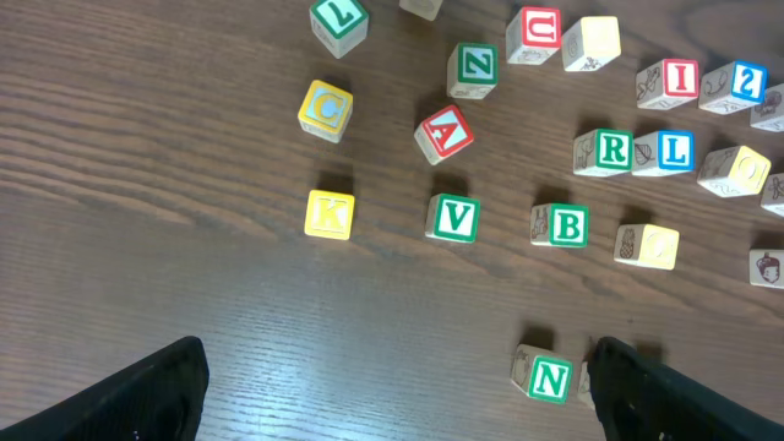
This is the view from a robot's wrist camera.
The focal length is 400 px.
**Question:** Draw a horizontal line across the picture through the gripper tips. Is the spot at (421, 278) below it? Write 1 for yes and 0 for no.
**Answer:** 0

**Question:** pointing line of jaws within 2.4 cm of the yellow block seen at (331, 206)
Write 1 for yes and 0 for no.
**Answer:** 0

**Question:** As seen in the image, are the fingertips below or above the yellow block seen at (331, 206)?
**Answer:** below

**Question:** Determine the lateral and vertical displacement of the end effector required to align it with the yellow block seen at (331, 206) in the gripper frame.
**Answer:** 4.2 cm to the left; 3.6 cm down

